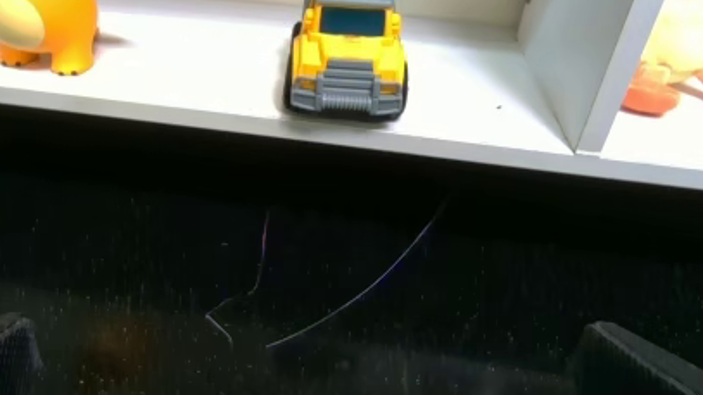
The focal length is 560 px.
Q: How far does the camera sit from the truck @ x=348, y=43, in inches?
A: 10.8 in
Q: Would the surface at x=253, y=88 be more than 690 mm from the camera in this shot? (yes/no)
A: No
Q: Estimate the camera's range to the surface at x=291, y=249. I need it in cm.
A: 35.5 cm
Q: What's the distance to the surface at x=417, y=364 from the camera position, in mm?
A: 296 mm
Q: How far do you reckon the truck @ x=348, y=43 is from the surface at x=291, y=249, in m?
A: 0.140 m
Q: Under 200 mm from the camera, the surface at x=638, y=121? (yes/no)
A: No
